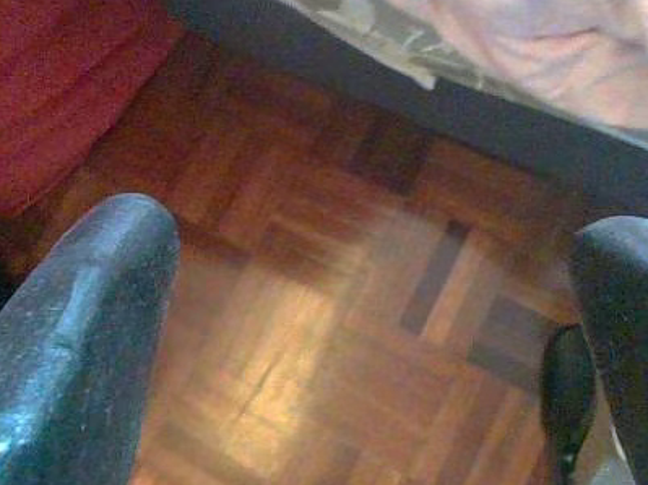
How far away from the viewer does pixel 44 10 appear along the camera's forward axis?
23.96 inches

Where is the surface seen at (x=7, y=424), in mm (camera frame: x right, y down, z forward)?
(-27, 16, 57)

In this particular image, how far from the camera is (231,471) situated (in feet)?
2.28

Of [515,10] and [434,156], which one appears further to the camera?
[434,156]

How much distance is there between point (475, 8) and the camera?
0.33m

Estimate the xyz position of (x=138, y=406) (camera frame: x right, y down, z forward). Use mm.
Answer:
(-24, 21, 86)

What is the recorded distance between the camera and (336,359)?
692 mm

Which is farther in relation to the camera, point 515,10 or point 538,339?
point 538,339

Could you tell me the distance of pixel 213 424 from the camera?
0.71 meters

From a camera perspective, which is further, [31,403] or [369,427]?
[369,427]

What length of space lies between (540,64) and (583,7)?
0.146 ft

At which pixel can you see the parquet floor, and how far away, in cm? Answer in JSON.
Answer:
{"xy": [340, 352], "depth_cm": 69.2}

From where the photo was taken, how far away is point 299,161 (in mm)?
741

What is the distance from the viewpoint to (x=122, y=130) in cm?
80.6

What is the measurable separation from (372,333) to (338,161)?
19.4 centimetres

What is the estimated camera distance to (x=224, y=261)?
741 mm

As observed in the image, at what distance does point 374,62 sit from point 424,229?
0.22 m

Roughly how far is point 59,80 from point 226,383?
368 mm
